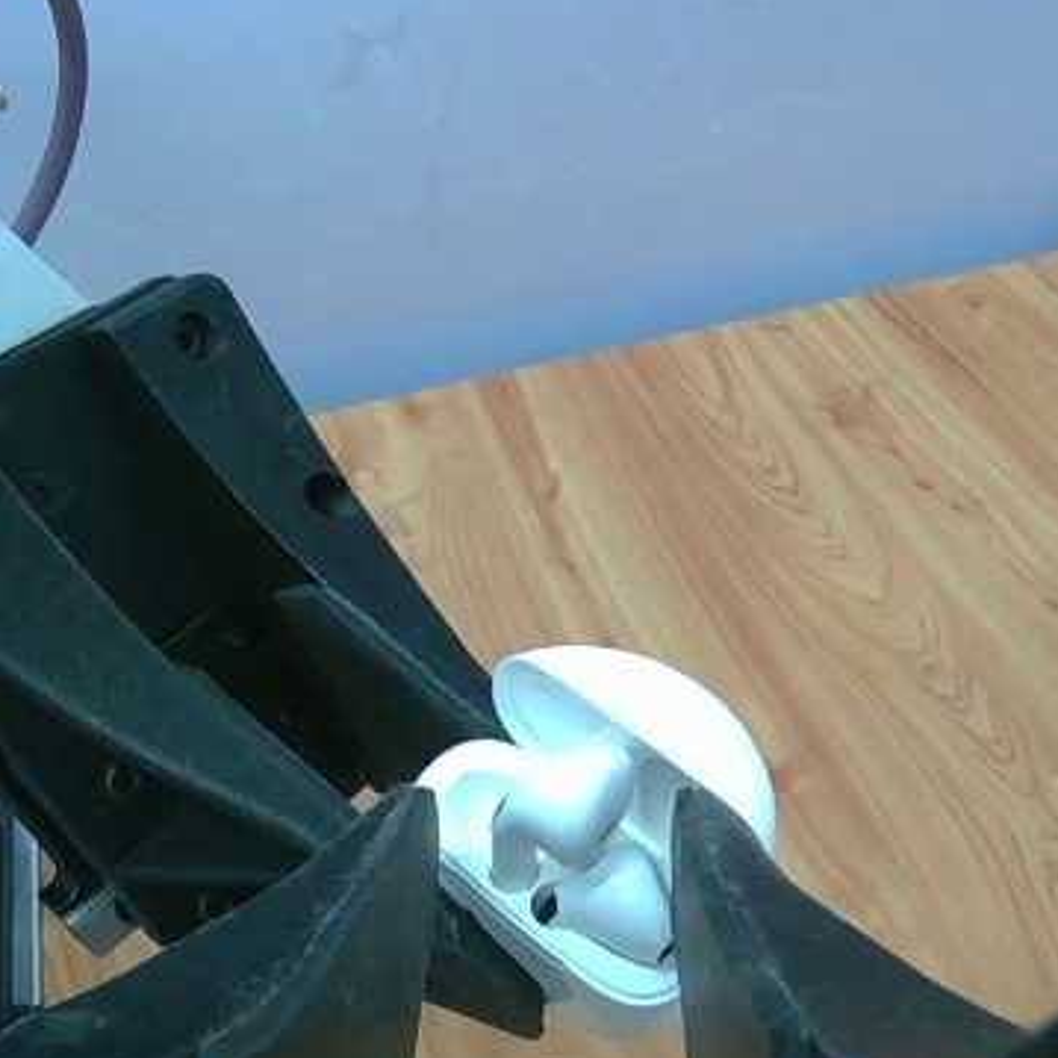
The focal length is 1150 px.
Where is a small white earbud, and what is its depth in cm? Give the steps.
Pixel: (561, 814)
Edges: (496, 881), (625, 752)
Size in the image = sqrt((625 - 496)^2 + (881 - 752)^2) = 182 px
Real size: about 2.4 cm
Distance from the camera = focal length * real size / size in the image = 1150 * 2.4 / 182 = 15.2 cm
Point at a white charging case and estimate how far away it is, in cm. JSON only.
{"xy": [561, 696], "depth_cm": 15.6}
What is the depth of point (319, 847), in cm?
16.3
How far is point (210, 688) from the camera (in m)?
0.169
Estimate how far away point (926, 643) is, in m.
0.513
